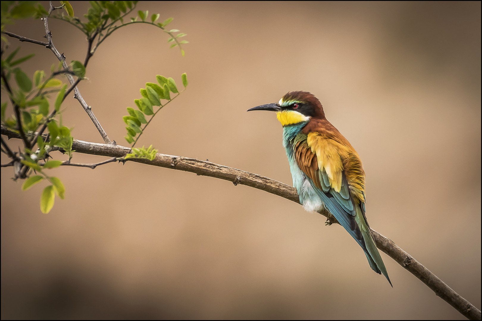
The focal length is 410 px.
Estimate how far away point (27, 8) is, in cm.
18.2
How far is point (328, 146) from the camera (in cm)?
38.2
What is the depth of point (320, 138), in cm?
38.9
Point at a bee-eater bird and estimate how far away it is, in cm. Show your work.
Position in the image: (325, 168)
Edges: (286, 94), (391, 285)
Size in the image = √((391 − 286)² + (285 − 94)²) = 218 px
True size ≈ 20.5 cm
Depth = focal length × true size ÷ size in the image = 410 × 20.5 ÷ 218 = 38.6 cm
